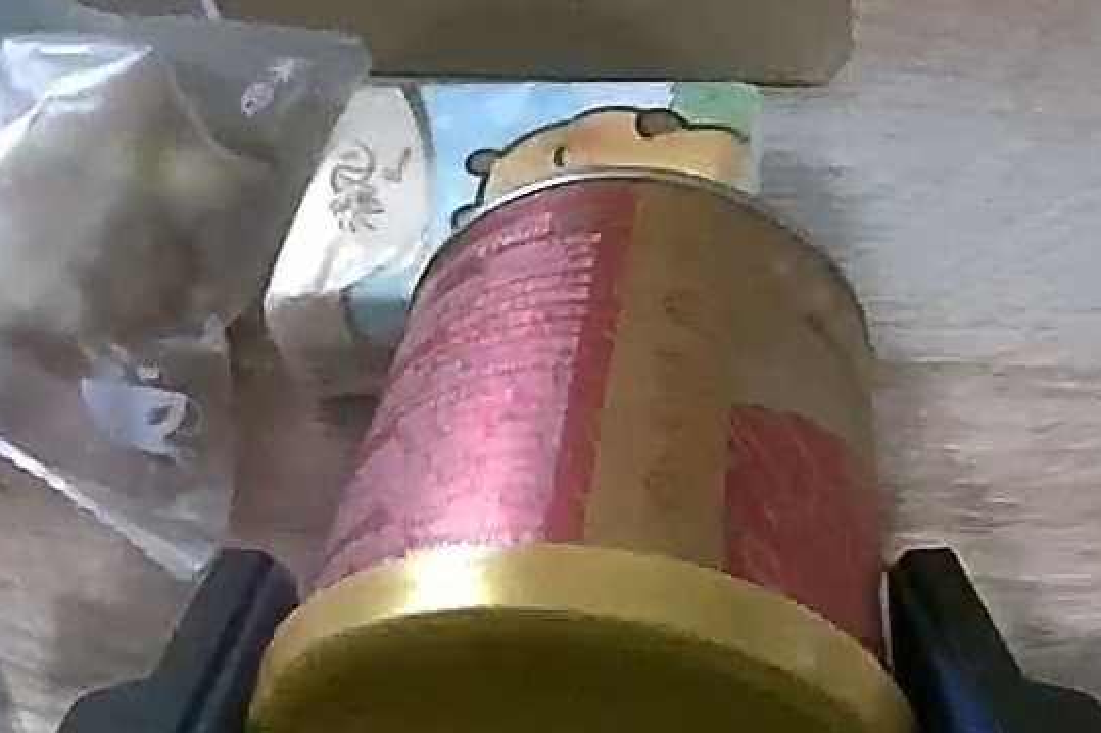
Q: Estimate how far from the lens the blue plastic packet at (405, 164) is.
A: I'd say 17.7cm.
